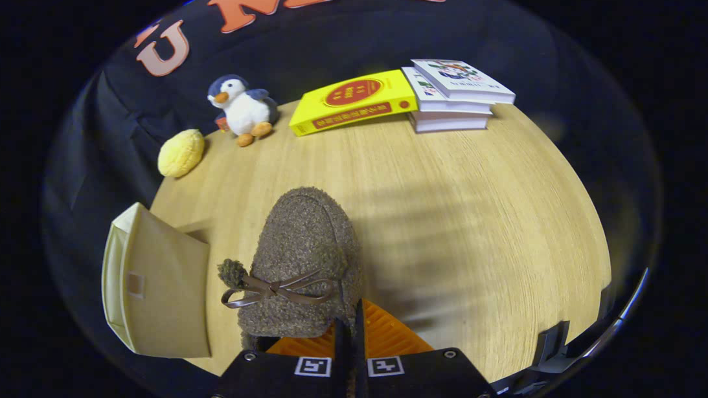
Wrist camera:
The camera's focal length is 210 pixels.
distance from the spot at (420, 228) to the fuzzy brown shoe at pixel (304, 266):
184 millimetres
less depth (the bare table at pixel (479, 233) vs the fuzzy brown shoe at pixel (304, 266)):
The fuzzy brown shoe
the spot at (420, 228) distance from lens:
262 millimetres
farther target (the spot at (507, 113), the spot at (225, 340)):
The spot at (507, 113)
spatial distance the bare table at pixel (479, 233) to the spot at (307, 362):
257 millimetres
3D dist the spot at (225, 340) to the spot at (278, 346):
264 millimetres
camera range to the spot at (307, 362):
59 millimetres
